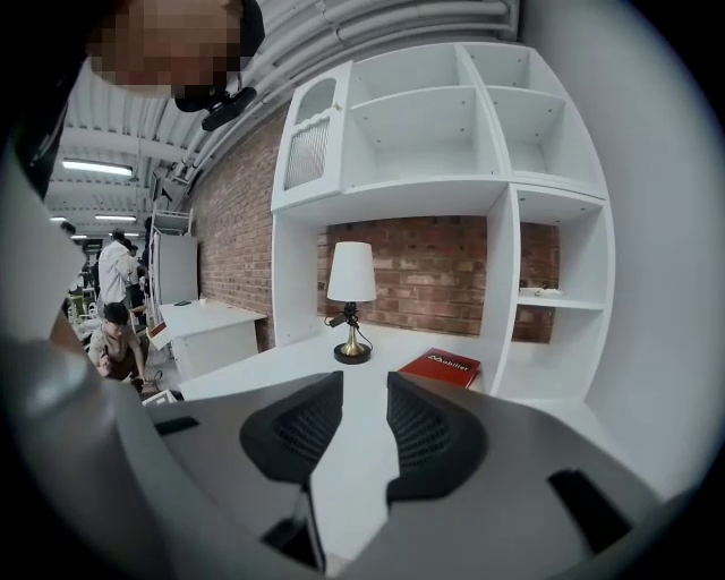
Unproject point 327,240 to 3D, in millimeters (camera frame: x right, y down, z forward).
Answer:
(-193, -241, 841)

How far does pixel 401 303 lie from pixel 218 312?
1.371 meters

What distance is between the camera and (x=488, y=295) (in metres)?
0.463

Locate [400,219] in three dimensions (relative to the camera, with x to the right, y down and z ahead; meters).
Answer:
(0.144, -0.289, 0.682)

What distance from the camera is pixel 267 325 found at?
44.06 inches

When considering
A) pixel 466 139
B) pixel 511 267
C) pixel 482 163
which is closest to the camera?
pixel 511 267

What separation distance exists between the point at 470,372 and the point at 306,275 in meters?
0.702

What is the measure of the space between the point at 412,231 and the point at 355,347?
1.631 feet

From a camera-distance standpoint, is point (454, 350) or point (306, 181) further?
point (454, 350)

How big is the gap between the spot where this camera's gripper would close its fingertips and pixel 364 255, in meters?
0.425

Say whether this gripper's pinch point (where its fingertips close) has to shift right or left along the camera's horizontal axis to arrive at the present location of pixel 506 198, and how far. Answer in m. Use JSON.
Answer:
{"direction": "right", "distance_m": 0.331}

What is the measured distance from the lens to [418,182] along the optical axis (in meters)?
0.356

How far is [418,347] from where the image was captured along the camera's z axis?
0.610m

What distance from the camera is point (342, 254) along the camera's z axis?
49.9 centimetres

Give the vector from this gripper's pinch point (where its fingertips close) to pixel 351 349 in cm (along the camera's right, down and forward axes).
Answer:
(-4.1, 15.3, 44.9)

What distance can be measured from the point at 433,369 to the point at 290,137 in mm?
927

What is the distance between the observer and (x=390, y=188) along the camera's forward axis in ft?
1.299

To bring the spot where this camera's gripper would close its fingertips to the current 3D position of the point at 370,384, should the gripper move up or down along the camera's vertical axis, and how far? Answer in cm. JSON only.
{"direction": "down", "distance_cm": 20.5}

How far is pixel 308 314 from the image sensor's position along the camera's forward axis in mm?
758

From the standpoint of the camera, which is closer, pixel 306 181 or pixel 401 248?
pixel 306 181

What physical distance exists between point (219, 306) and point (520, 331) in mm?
2082

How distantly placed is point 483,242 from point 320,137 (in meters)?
0.681

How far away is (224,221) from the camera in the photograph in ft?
4.465

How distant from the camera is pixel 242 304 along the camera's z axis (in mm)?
1261

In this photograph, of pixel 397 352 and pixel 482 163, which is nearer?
pixel 482 163

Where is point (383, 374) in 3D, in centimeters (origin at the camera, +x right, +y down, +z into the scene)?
(5.1, 25.3, 47.1)

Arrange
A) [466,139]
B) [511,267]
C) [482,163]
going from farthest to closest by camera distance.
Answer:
[466,139] → [482,163] → [511,267]
